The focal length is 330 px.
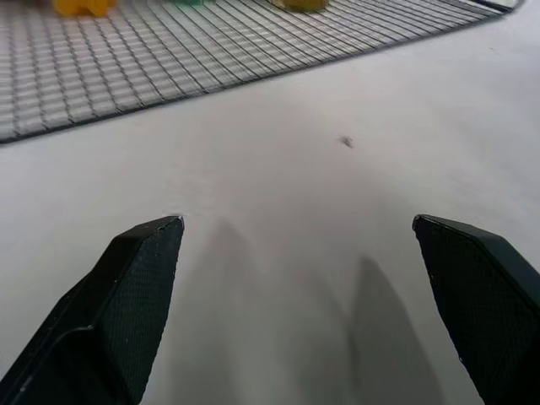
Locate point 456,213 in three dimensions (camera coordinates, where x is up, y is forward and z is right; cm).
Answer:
(-0.4, 13.5, 7.3)

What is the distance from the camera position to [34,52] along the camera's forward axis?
9.26 inches

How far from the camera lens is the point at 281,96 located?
0.200 meters

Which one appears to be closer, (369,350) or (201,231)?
(369,350)

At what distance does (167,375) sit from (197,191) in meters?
0.072

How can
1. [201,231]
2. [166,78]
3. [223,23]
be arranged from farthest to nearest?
[223,23] > [166,78] > [201,231]

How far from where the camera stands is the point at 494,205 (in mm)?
140

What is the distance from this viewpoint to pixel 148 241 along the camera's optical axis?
77mm

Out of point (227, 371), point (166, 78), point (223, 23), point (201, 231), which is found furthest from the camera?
point (223, 23)

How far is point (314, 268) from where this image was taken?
0.383 ft

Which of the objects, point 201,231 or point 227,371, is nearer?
point 227,371

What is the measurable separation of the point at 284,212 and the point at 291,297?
0.037m

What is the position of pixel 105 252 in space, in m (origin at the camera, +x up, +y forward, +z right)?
(-0.011, 0.071, -0.036)

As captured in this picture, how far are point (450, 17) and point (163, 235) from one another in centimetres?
34.0

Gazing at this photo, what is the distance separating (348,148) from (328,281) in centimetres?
7.7

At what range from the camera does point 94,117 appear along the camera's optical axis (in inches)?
7.05

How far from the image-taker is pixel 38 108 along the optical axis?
0.185 metres

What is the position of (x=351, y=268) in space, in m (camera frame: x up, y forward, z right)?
(-0.023, 0.117, 0.027)

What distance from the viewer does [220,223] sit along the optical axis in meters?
0.129

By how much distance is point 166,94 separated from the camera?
196 millimetres

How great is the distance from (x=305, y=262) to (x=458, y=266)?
0.168 feet

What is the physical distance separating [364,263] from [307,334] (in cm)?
3.3

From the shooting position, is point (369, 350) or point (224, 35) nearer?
point (369, 350)
